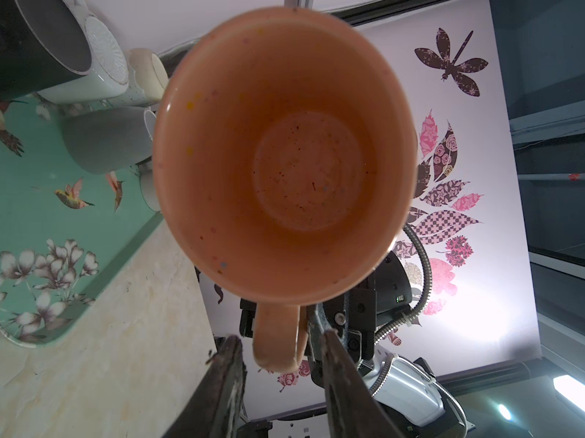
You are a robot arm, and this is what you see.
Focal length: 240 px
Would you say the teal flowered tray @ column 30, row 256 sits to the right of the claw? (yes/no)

no

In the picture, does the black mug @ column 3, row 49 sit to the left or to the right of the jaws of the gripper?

left

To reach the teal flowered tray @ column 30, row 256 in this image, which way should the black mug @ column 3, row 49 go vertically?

down

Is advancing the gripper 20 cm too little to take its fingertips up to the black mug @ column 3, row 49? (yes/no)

no

